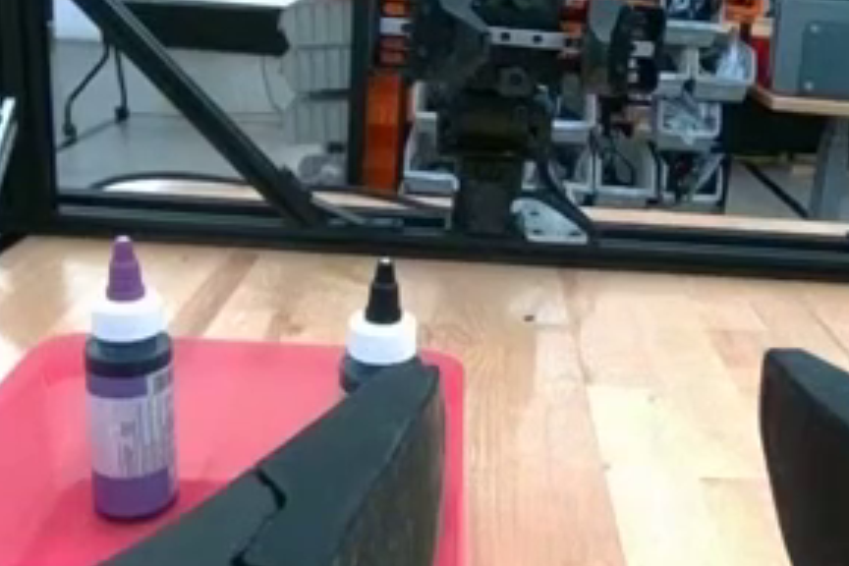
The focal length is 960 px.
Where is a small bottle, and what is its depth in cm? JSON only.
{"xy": [128, 349], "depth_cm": 38.2}
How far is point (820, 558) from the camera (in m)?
0.090
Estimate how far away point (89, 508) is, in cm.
41.1
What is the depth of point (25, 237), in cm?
74.4
